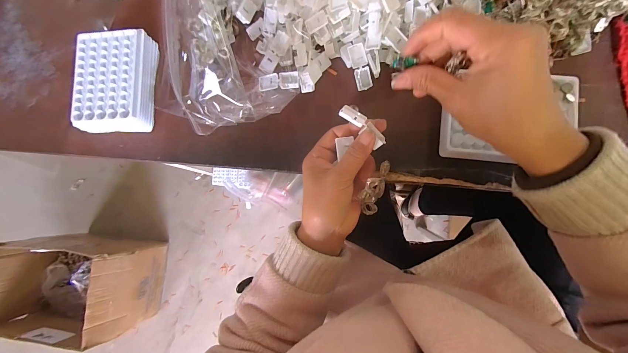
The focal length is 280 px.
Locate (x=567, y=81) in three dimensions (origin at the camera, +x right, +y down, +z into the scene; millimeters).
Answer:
(275, -103, 306)

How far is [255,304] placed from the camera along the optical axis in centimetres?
31.9

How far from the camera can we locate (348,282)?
417mm

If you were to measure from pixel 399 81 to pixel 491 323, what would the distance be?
19.7cm

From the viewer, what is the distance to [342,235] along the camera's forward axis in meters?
0.302

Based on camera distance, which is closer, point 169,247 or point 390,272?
point 390,272

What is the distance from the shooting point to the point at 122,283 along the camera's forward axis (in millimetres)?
896

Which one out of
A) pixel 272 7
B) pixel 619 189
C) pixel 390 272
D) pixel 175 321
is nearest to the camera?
pixel 619 189

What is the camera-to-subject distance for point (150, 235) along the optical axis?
112.7 cm

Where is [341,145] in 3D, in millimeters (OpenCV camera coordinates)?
(29, -33, 296)

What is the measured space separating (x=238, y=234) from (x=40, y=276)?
675 mm

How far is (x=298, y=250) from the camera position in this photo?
29.2 cm

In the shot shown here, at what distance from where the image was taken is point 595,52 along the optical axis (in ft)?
1.093

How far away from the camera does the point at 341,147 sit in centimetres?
29.5

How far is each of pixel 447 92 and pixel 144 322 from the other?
1.285 metres

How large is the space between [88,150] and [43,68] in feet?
0.523

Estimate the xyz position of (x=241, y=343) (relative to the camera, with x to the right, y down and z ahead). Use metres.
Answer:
(-0.082, 0.189, 0.318)

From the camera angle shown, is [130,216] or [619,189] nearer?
[619,189]

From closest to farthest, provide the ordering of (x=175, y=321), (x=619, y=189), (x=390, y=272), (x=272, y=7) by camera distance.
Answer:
(x=619, y=189), (x=272, y=7), (x=390, y=272), (x=175, y=321)

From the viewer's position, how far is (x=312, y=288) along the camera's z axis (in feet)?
0.990

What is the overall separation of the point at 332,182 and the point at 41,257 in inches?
47.85

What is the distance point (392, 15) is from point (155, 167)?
1.119 meters

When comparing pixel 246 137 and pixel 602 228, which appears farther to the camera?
pixel 246 137
